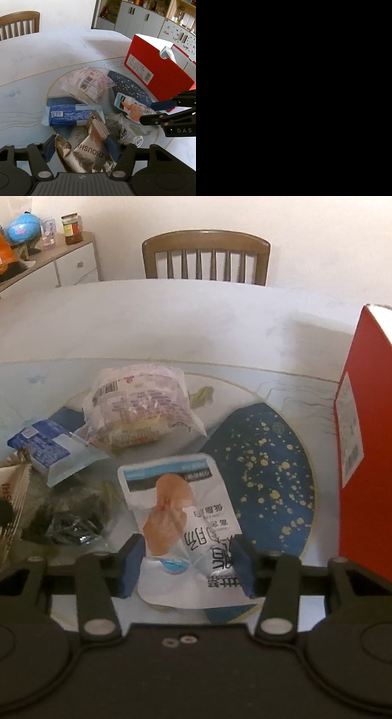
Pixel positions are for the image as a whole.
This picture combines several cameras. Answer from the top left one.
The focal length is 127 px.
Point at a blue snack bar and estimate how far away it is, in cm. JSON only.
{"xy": [66, 117], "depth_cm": 19.6}
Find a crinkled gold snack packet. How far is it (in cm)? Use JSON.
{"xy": [90, 151], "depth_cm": 13.2}
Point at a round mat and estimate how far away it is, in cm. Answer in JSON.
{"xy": [127, 82], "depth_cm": 31.4}
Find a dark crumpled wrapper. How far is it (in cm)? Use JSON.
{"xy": [115, 124], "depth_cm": 21.6}
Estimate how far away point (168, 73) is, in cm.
24.2
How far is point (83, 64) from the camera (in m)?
0.334
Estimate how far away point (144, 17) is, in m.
1.588
